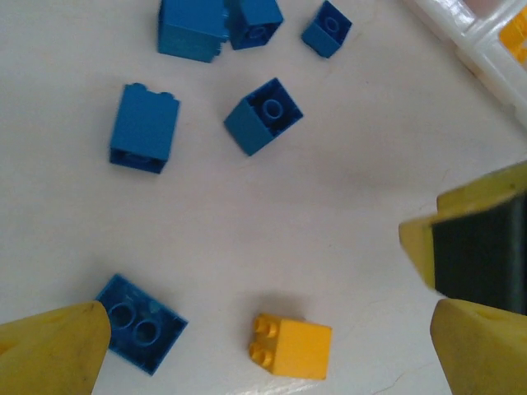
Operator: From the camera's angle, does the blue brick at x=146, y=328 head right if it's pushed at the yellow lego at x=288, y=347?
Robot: Yes.
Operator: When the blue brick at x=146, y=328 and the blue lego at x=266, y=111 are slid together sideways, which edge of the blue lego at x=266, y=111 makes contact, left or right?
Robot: Left.
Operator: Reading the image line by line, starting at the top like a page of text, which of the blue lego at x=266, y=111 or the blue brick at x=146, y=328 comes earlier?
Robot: The blue lego.
